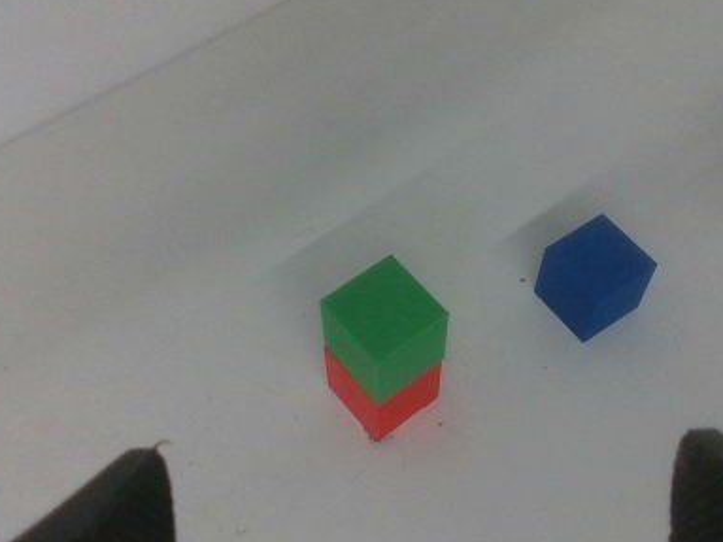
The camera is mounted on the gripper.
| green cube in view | yes |
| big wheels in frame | no |
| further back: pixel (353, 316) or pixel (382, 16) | pixel (382, 16) |
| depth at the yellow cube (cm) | yellow cube not visible |
